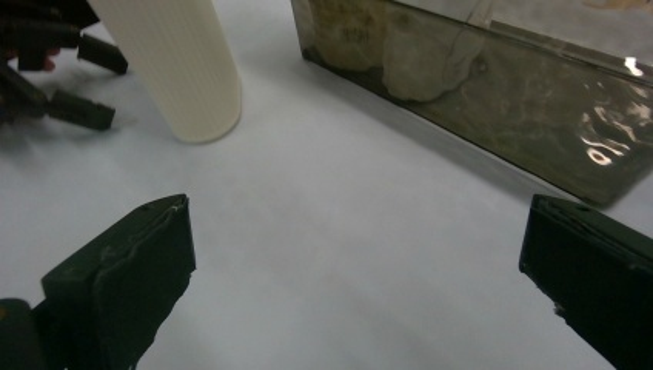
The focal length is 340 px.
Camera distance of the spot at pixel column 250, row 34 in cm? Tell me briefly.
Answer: Close to 34.5 cm.
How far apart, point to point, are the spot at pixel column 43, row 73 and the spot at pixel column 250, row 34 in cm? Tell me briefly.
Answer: 21.9 cm
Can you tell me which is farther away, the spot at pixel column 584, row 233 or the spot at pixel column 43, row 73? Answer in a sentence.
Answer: The spot at pixel column 43, row 73 is further away.
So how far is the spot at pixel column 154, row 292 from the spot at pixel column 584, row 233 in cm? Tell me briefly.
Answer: Estimated: 9.1 cm.
